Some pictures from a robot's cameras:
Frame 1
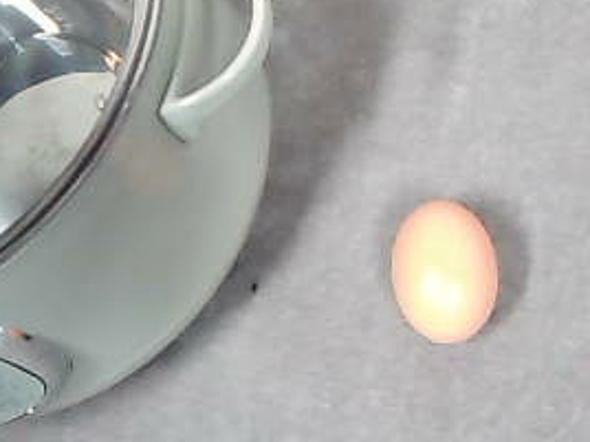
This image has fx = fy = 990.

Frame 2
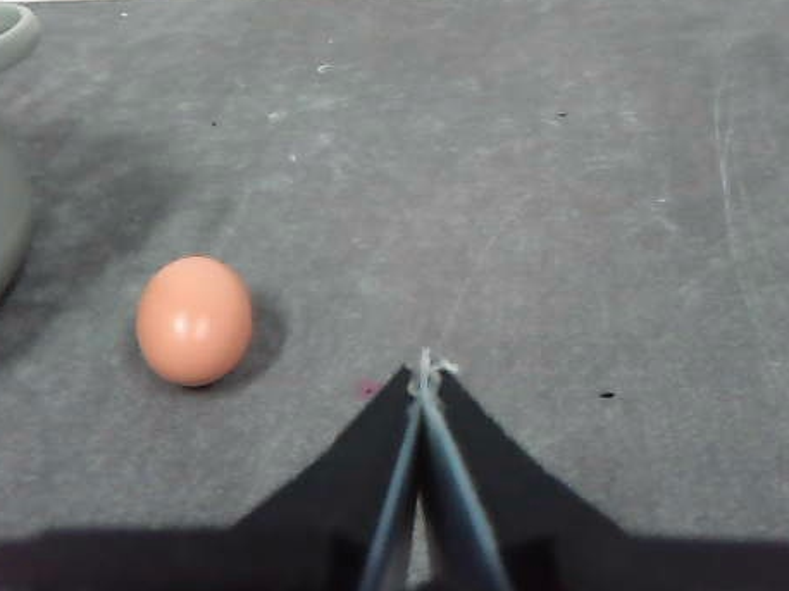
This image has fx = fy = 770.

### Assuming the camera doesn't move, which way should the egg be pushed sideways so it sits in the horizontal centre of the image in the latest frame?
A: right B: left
A

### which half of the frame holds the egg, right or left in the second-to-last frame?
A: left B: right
B

